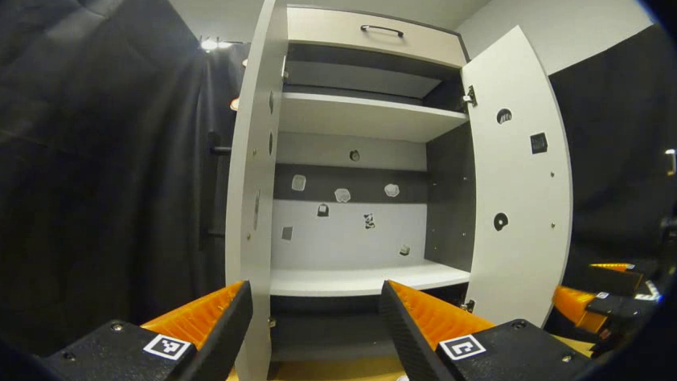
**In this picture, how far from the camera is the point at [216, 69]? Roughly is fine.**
~85 cm

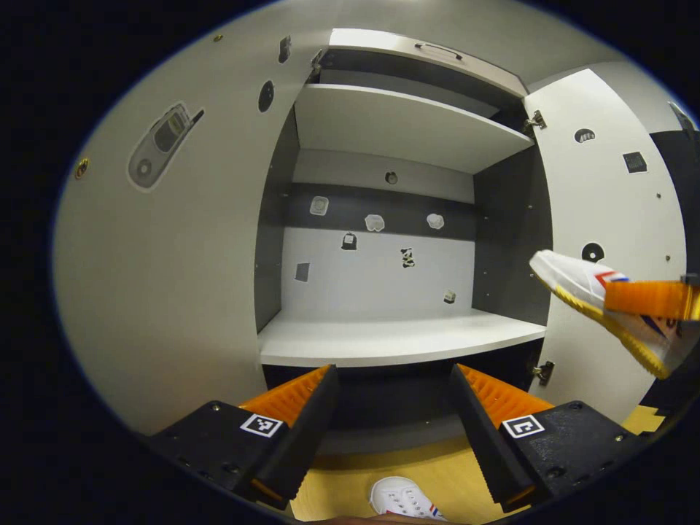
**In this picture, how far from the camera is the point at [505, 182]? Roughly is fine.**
~42 cm

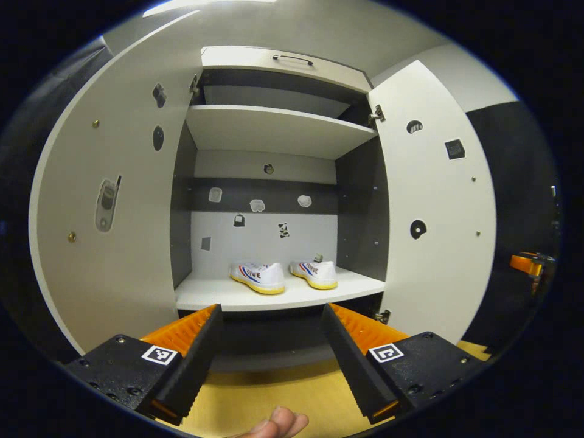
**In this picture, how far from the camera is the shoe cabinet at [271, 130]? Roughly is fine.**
~44 cm

